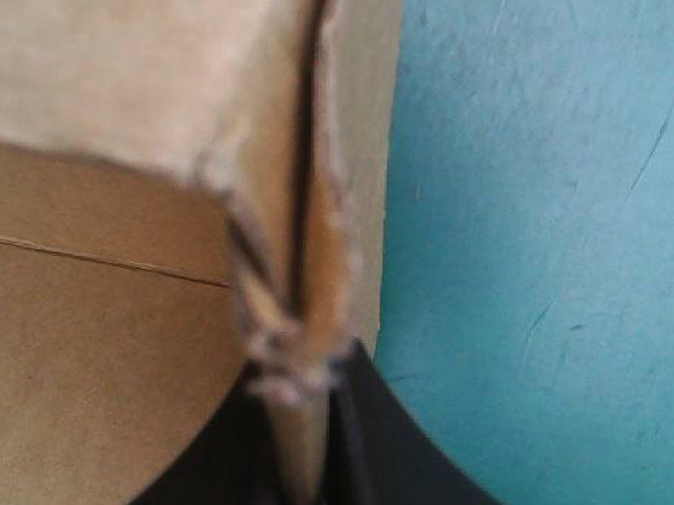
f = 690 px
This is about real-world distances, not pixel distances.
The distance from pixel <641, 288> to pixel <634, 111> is 6.6 cm.
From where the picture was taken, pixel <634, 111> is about 26.0 cm away.
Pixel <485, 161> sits 26.9 cm from the camera.
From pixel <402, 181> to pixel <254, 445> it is 19.9 cm.
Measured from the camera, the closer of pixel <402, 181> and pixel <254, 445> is pixel <254, 445>.
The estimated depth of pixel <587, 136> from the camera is 26.3 cm.
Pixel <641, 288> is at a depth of 26.6 cm.
